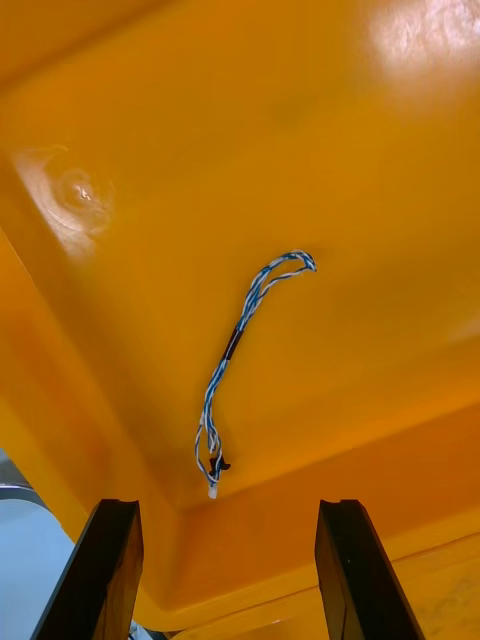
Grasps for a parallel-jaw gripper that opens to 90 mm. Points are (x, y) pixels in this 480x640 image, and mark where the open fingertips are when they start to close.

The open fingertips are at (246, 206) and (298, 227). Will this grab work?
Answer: No

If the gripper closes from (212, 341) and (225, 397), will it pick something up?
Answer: No

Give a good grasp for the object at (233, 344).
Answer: [[196, 362], [243, 375]]

